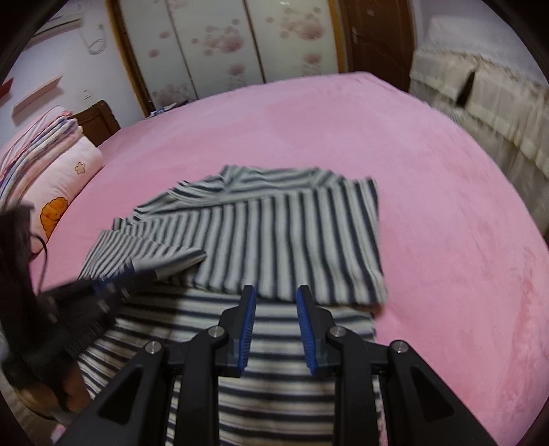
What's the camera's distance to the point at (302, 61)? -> 1.391m
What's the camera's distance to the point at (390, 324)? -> 0.162m
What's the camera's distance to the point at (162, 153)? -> 0.574m
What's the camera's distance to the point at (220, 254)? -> 0.248m
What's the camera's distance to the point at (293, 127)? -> 0.468m
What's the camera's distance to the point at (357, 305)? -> 0.181m
